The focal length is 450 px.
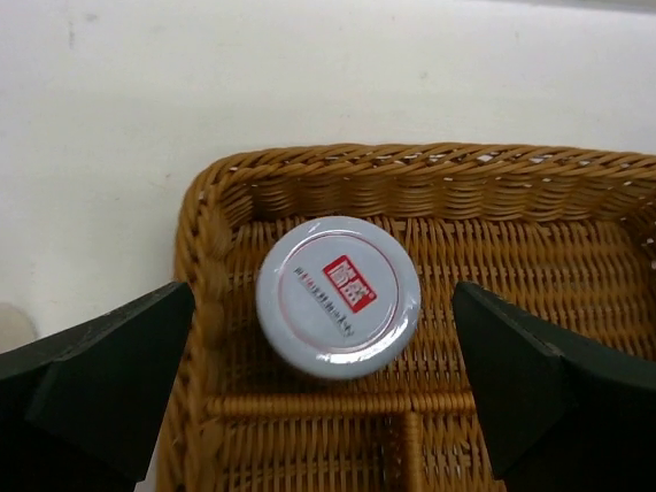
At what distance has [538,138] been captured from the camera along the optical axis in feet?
1.044

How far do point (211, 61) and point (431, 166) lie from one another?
184 millimetres

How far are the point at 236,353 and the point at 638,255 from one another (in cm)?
25.4

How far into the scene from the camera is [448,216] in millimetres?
276

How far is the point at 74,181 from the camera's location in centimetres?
28.2

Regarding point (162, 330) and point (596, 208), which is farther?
point (596, 208)

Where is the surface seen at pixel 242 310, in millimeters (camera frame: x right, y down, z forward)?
(-48, 37, 255)

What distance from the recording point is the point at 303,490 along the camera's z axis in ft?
0.750

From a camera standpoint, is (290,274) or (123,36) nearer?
(290,274)

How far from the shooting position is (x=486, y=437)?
4.67 inches

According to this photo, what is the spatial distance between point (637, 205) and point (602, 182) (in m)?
0.037

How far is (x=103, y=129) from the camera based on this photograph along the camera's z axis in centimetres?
29.6

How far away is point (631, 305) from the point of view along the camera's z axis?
26.8 centimetres

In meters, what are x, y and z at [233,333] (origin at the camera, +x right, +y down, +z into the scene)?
(-0.053, 0.049, 0.252)

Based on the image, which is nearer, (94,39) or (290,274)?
(290,274)

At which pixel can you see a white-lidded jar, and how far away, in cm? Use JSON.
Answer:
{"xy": [338, 294], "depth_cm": 16.6}

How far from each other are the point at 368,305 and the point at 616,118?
28.6 cm

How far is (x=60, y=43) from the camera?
0.316 meters
